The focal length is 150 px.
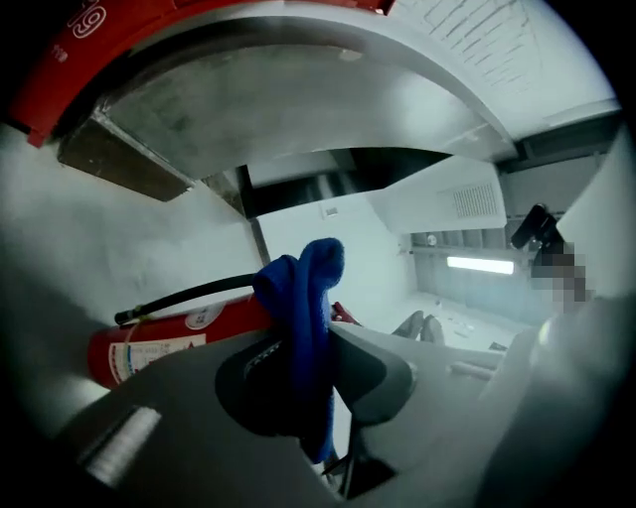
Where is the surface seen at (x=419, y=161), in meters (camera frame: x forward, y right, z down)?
(1.825, 1.637, -1.393)

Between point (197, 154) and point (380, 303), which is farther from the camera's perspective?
point (380, 303)

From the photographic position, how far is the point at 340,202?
269.7 centimetres

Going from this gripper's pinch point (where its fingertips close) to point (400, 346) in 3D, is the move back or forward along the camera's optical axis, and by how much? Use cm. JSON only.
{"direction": "back", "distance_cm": 4.5}

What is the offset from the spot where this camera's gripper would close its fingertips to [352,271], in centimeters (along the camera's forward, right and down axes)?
(271.6, 73.5, 33.7)

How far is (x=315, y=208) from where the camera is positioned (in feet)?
8.537

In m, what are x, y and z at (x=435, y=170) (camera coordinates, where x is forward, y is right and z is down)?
(1.597, 1.698, -1.132)

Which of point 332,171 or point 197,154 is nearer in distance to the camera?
point 197,154

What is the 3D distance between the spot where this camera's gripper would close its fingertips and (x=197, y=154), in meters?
0.517

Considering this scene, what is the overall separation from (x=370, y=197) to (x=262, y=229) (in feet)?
7.074

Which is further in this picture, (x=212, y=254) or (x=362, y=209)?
(x=362, y=209)

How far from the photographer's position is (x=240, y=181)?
2.631 metres

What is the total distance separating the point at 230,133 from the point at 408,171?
2755mm

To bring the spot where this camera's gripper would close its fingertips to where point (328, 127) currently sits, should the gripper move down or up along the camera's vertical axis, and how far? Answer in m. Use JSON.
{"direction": "up", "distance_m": 0.445}

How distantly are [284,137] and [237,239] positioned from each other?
49.88 inches

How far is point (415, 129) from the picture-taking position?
44.0 centimetres

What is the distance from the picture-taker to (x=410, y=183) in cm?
208.7

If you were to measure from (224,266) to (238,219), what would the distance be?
0.940 meters

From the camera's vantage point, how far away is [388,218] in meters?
2.926

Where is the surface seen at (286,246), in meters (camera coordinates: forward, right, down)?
(2.535, -0.462, -0.079)

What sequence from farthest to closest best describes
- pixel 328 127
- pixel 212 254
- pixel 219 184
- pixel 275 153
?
pixel 219 184
pixel 212 254
pixel 275 153
pixel 328 127

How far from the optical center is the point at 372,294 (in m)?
2.967

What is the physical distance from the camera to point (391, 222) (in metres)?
2.884

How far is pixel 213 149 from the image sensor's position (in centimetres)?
33.1

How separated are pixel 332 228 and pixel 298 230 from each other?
61.6 cm

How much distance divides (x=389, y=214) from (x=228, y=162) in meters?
3.091

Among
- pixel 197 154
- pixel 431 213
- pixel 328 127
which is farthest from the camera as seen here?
pixel 431 213
